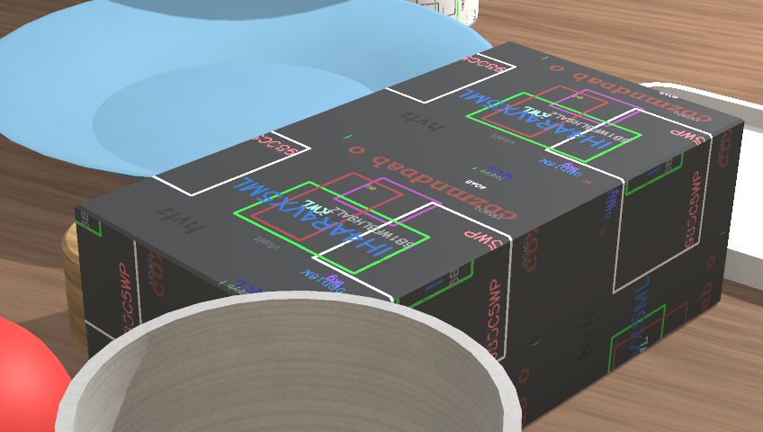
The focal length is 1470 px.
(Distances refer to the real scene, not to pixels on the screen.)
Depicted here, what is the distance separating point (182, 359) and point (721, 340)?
0.650 ft

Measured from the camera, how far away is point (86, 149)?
0.511m

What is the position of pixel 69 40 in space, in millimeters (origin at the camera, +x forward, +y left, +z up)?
(579, 123, 69)

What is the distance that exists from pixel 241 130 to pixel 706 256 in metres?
0.190

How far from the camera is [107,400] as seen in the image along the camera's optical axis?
261mm

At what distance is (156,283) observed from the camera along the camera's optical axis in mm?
344

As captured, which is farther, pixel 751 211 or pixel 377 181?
pixel 751 211

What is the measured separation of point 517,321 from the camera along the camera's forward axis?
1.184 ft

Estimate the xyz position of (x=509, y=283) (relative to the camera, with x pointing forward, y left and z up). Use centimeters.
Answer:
(35.3, -3.1, -1.6)

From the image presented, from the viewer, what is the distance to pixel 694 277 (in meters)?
0.421

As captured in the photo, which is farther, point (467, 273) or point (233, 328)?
point (467, 273)

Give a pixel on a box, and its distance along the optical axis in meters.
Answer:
[449,216], 0.356 meters

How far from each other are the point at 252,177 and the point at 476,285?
6.8 centimetres

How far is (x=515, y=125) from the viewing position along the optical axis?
0.405 metres

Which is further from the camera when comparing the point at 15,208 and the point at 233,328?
the point at 15,208

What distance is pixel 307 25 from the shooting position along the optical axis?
23.96 inches

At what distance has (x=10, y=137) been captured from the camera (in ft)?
1.577
